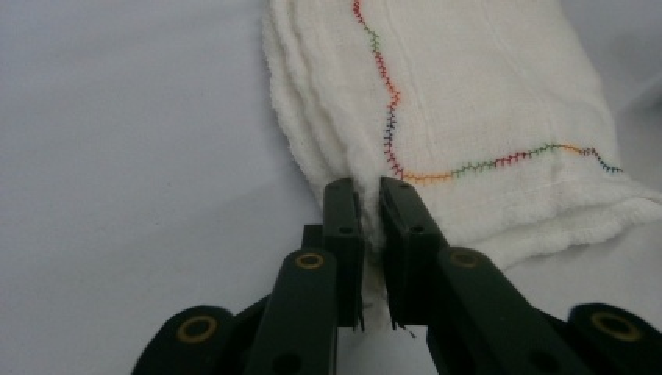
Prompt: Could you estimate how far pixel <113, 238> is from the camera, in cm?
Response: The depth is 10 cm.

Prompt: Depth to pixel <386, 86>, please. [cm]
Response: It's roughly 11 cm from the lens.

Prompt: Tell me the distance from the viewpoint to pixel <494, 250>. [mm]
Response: I'd estimate 102 mm.

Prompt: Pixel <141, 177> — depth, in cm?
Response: Close to 11 cm.

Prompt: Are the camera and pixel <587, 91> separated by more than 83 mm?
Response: yes

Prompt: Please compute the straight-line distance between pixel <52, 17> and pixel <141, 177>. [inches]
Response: It comes to 3 in.

